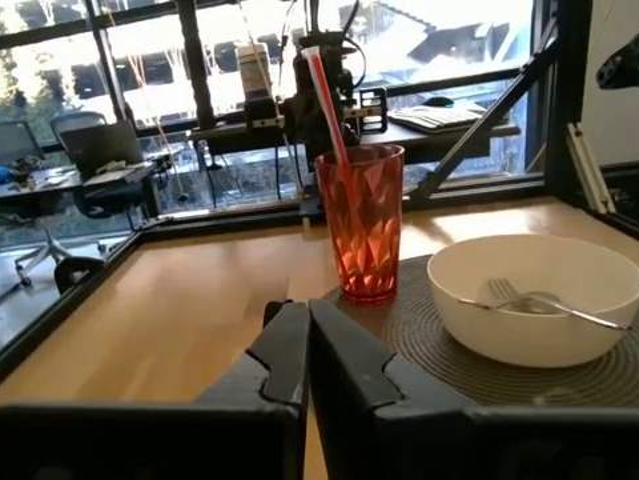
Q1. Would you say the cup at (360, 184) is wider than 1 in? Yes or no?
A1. Yes

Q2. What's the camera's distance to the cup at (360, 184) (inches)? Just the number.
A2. 16.7

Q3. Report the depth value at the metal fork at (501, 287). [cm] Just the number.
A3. 43.6

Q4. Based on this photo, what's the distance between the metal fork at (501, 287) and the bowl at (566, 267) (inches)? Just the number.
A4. 2.3

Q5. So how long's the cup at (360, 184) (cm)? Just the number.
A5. 17.1

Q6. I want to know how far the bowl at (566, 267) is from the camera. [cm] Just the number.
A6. 40.5

